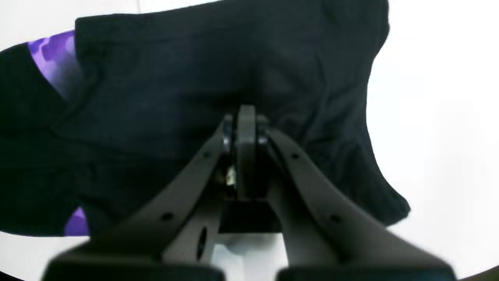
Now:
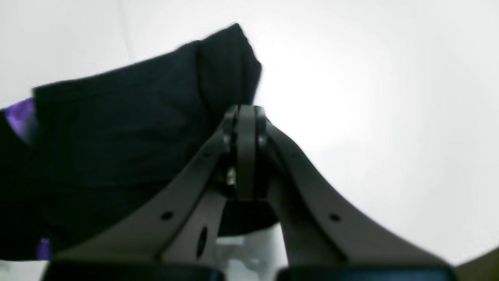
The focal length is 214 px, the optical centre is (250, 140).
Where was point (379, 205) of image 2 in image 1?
[414, 212]
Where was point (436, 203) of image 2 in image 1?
[478, 217]
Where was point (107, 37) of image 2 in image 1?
out of view
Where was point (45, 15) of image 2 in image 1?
out of view
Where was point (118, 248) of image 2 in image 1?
on the gripper
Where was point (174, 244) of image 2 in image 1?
on the gripper
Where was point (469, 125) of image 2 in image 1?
out of view
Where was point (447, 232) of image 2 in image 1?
[482, 250]
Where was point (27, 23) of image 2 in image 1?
out of view
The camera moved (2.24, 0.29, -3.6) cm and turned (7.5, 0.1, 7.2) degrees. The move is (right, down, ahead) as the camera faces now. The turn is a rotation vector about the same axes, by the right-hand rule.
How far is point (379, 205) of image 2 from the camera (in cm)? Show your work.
In image 1: (414, 212)
Lens distortion: small
With the camera's turn undone = (414, 212) rotated by (-7.5, -0.1, -7.2) degrees = (431, 222)
Disparity in x = 431 − 379 = 52 px
Pixels from centre = 431 − 250 = 181 px
Depth = (focal length × move right − pixels from centre × move ahead) / disparity = (214 × 2.24 − 181 × (-3.6)) / 52 = (479.36 − (-651.6)) / 52 = 1130.96 / 52 = 21.7 cm
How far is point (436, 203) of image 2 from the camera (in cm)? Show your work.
In image 1: (478, 217)
Lens distortion: too large to triangulate
Depth ≈ 21.0 cm
